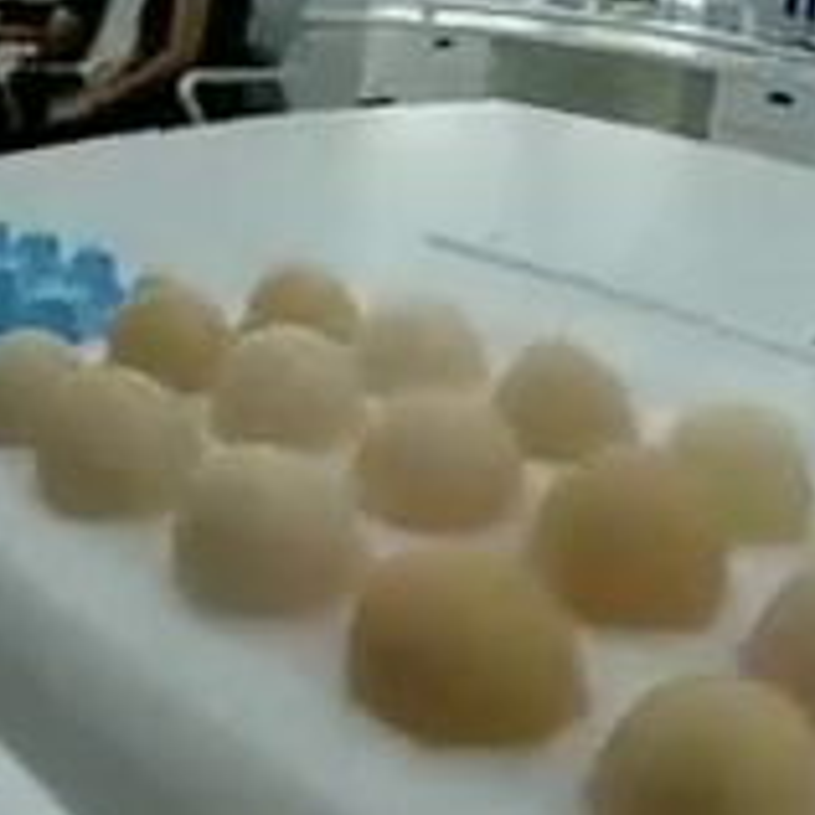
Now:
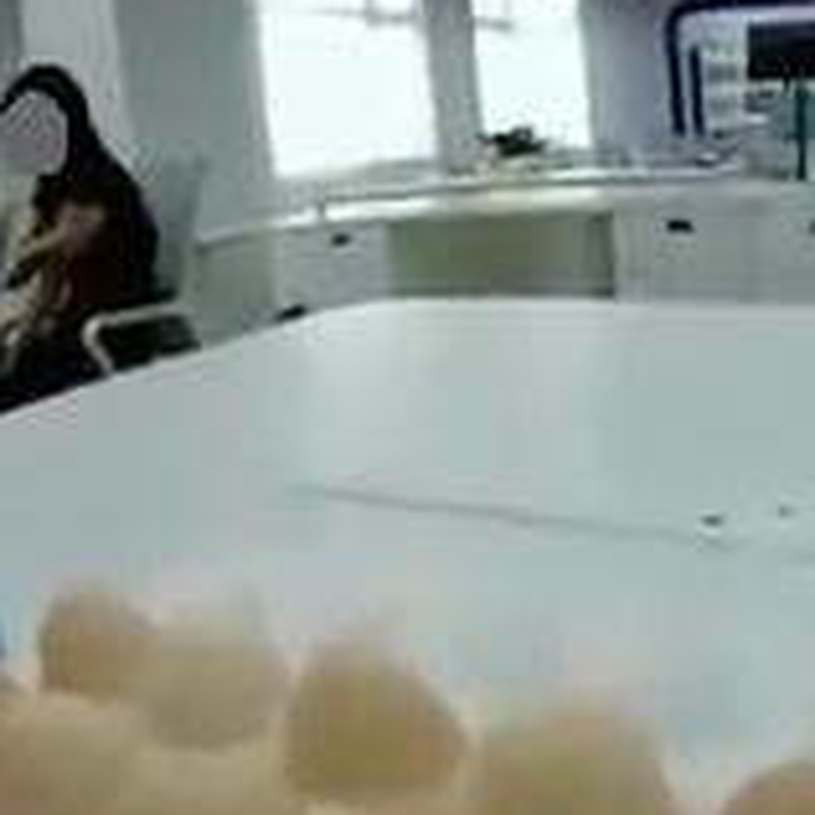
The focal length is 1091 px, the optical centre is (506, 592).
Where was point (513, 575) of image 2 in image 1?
[646, 345]
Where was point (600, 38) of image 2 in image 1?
out of view
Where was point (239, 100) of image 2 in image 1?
out of view
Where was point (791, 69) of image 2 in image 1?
out of view
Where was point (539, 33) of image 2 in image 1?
out of view
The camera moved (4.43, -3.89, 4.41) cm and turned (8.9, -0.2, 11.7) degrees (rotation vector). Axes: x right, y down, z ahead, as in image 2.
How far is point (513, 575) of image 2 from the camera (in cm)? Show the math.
In image 1: (646, 345)
Lens distortion: small
Without the rotation = (646, 345) rotated by (-8.9, 0.2, -11.7) degrees = (612, 494)
Parallax in x = 612 - 513 = 99 px
Pixels from centre = 612 - 506 = 106 px
Depth = (focal length × move right - pixels from centre × move ahead) / parallax = (1091 × 4.43 - 106 × 4.41) / 99 = (4833.13 - 467.46) / 99 = 4365.67 / 99 = 44.1 cm
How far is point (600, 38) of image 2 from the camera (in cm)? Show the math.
In image 1: out of view, so can't triangulate
Depth ≈ 621.5 cm
